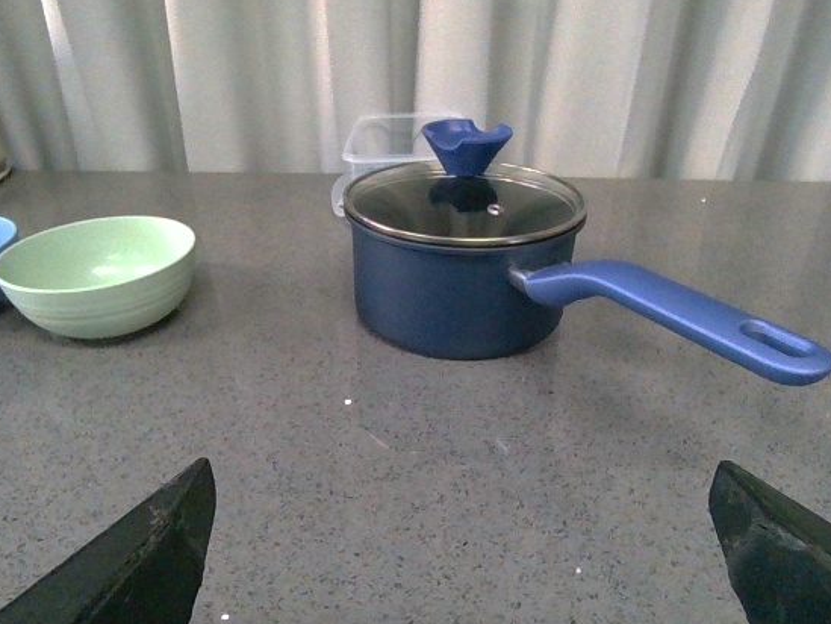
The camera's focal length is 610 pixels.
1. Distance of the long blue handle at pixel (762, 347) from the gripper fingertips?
20.8 centimetres.
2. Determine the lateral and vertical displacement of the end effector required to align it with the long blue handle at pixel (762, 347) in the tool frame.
Right: 14.2 centimetres, then down: 5.8 centimetres.
